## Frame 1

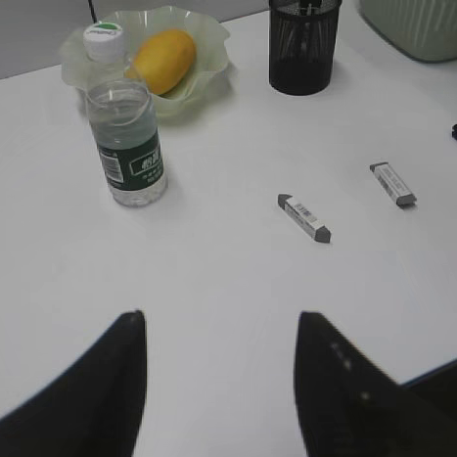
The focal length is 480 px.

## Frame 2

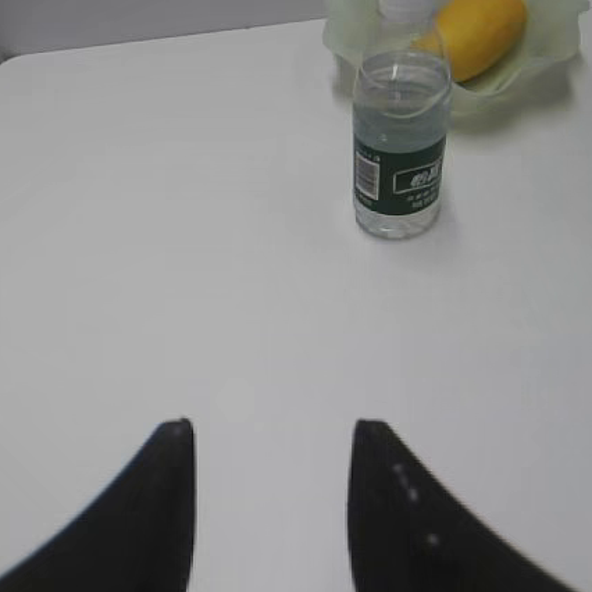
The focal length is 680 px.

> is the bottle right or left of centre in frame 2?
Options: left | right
right
